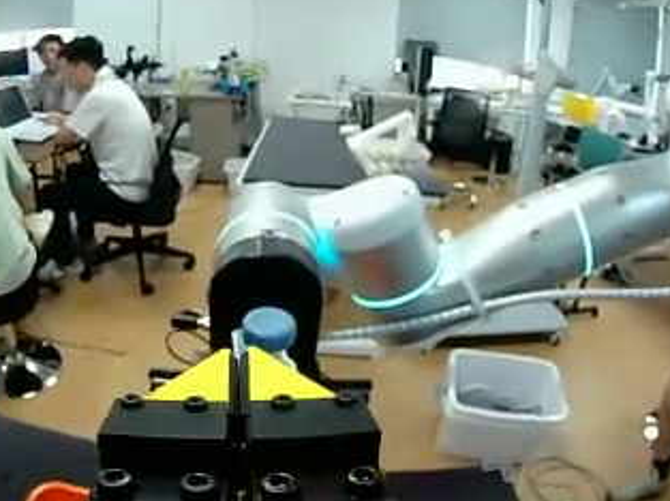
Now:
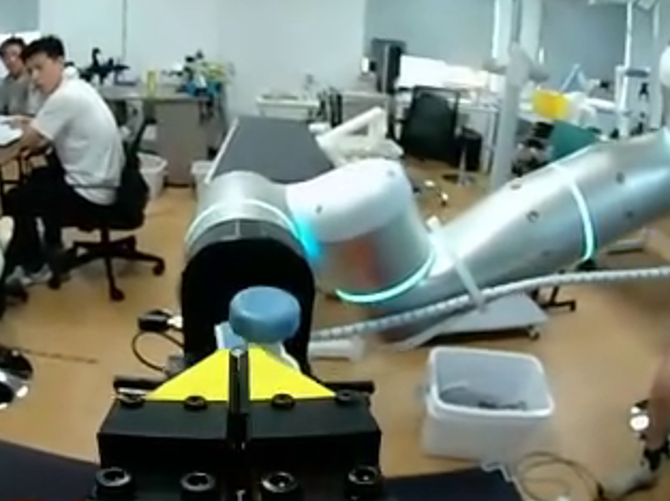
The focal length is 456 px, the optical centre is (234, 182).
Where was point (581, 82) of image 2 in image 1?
[611, 86]
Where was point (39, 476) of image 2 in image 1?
[71, 460]
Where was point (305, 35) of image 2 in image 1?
[338, 35]
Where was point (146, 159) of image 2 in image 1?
[179, 156]
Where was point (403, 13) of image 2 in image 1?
[436, 14]
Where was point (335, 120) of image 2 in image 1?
[365, 122]
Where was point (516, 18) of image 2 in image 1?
[545, 23]
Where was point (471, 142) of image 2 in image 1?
[502, 144]
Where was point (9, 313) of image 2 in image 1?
[41, 305]
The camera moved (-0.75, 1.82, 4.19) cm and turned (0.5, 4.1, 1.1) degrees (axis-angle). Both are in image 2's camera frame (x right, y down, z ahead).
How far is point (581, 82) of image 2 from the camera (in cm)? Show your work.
In image 1: (611, 86)
Lens distortion: too large to triangulate
Estimated depth ≈ 402.4 cm
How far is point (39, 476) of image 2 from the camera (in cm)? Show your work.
In image 1: (71, 460)
Lens distortion: too large to triangulate
Estimated depth ≈ 39.2 cm
